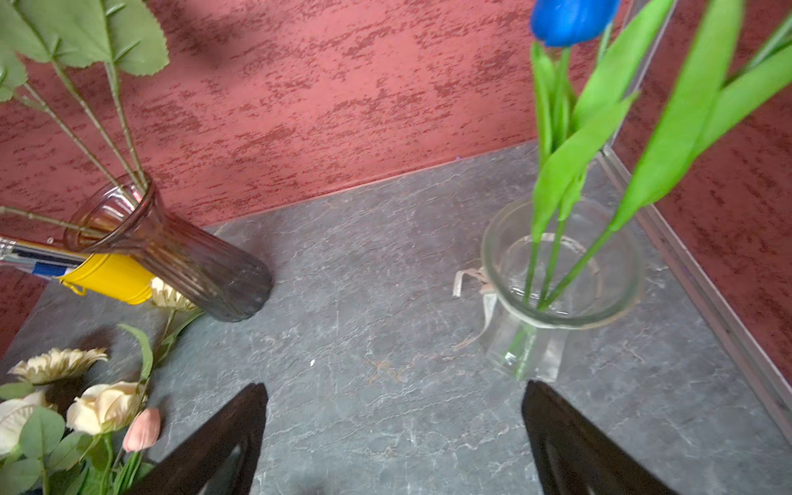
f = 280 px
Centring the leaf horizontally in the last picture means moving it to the left.
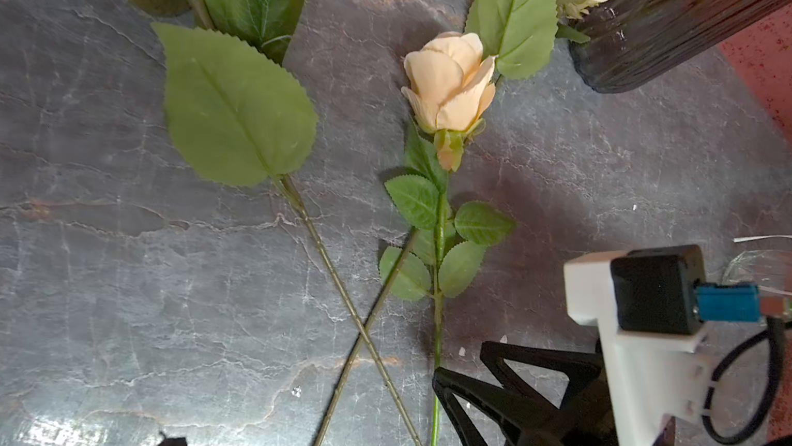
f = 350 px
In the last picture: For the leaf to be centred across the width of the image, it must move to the right.
